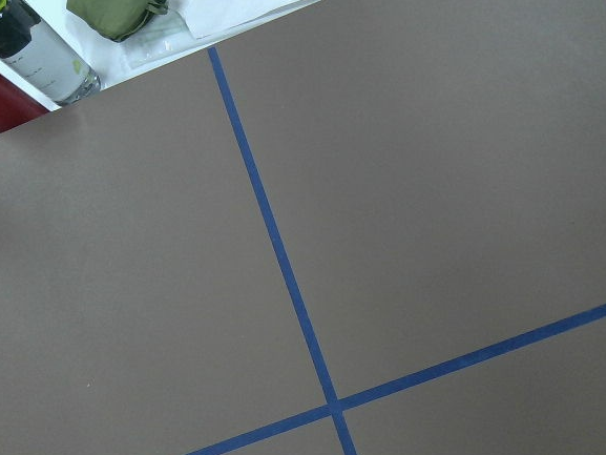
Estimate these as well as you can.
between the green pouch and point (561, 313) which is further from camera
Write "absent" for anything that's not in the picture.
green pouch
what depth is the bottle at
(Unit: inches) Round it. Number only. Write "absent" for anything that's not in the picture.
22
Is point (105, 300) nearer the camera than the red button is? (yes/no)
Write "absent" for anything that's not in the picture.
absent
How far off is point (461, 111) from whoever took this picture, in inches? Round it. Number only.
19
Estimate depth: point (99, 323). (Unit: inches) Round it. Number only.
19
